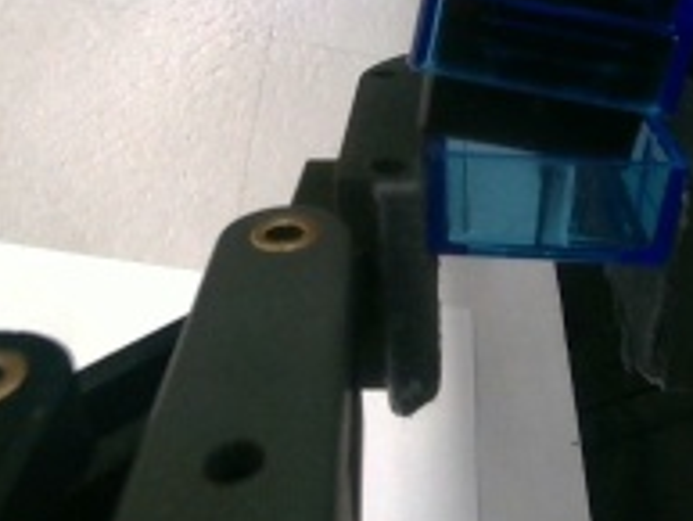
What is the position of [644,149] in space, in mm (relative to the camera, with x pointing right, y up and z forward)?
(34, 13, 86)

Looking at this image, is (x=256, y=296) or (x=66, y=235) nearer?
(x=256, y=296)

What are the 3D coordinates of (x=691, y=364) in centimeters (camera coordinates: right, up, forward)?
(4.1, -1.3, 9.0)

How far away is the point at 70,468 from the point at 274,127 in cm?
22.4

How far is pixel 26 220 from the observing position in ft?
0.80

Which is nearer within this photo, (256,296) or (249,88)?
(256,296)

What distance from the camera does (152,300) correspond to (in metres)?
0.24

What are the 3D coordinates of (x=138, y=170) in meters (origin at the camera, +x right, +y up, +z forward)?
(-0.065, 0.029, 0.260)

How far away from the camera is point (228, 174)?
0.870 ft

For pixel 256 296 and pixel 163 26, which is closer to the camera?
pixel 256 296

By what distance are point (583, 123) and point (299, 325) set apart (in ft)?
0.14

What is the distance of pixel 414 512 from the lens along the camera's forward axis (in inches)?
8.44

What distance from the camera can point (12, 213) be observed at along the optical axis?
0.24 m

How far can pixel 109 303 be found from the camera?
0.766 feet

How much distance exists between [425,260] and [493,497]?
0.496 ft

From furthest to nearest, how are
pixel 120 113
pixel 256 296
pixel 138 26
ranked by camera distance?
pixel 138 26 → pixel 120 113 → pixel 256 296

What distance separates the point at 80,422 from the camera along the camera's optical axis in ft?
0.23

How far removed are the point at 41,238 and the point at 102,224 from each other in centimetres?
1.7

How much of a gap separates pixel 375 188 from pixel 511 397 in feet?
0.55

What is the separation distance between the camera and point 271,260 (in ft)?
0.25

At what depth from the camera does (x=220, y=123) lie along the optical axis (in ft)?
0.91

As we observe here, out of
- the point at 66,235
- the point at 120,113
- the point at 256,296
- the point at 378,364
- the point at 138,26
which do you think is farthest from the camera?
the point at 138,26
